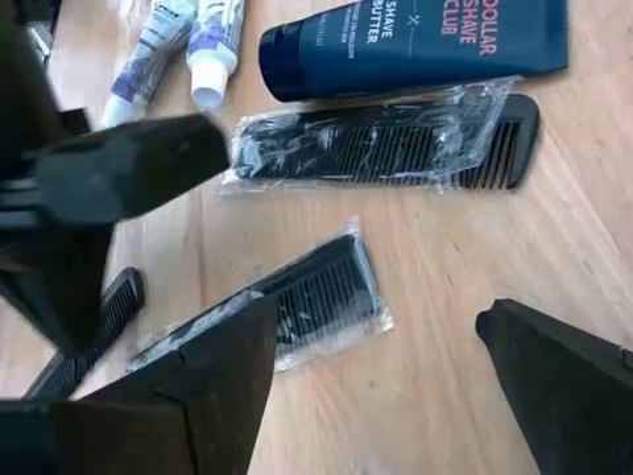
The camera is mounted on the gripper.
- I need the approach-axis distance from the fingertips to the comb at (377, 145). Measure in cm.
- It's 5.6 cm.
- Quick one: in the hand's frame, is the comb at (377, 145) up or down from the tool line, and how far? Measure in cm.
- Move 3.3 cm up.
